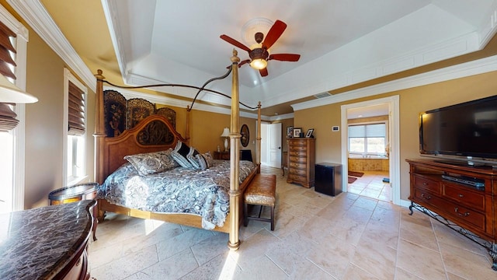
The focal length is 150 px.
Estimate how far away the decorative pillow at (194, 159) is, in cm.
272.4
